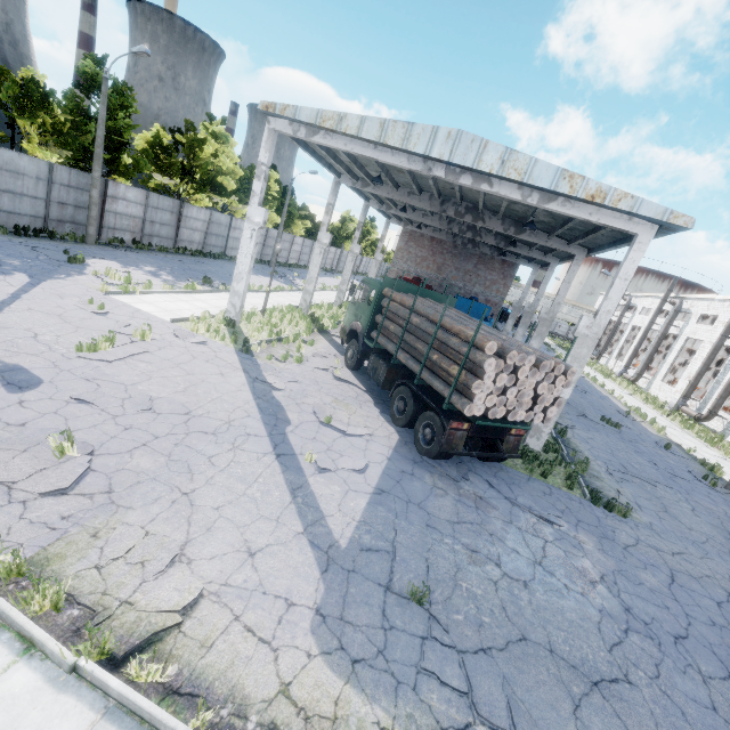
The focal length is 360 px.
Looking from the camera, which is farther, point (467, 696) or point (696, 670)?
point (696, 670)

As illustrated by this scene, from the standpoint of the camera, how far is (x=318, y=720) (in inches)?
149

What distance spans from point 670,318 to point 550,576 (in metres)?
45.4

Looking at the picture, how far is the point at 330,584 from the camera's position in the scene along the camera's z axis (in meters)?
5.31

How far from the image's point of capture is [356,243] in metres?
26.4

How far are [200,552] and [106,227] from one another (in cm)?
2499

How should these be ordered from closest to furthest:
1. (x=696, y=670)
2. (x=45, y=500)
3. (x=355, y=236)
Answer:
(x=45, y=500) → (x=696, y=670) → (x=355, y=236)

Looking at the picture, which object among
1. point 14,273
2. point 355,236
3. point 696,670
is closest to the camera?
point 696,670

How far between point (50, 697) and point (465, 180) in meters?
14.0

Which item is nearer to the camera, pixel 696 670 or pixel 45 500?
pixel 45 500

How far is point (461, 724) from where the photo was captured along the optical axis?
4.16 m

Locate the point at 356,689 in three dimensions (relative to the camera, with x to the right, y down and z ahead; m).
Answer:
(-0.10, 3.69, 4.15)

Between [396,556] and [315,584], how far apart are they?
5.15 feet

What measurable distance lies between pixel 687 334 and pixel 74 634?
5042 cm

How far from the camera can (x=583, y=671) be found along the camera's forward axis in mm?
5305

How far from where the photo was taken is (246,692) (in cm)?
380

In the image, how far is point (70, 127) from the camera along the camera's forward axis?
2034cm

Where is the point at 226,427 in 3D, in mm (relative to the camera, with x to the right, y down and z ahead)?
(-3121, 1400, 8219)

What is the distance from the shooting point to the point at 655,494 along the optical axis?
12.8 m

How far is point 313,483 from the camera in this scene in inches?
289

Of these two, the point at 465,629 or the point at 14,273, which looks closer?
the point at 465,629

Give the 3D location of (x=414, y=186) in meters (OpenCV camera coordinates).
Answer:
(2.34, -8.41, 17.19)

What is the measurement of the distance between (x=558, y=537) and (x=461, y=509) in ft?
7.79
